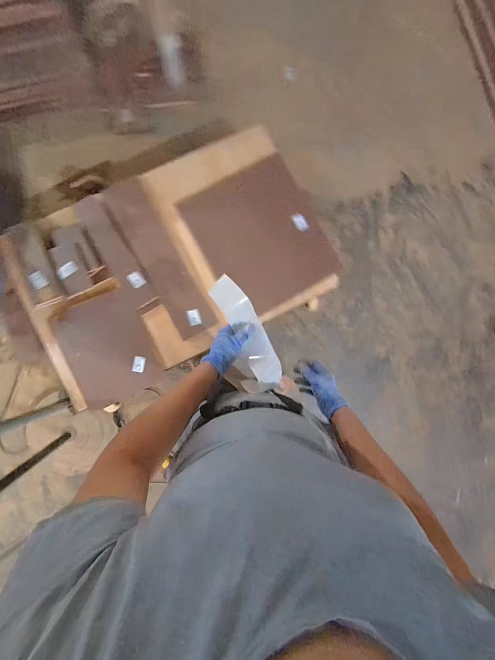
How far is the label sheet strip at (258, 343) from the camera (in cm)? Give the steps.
Endpoints: (217, 279), (270, 388)
Real size ≈ 24.4 cm
Size in pixels = √((270 − 217)² + (388 − 279)²) = 121 px
Focal length ≈ 270 px
Depth = focal length × real size / size in pixels = 270 × 24.4 / 121 = 54.4 cm
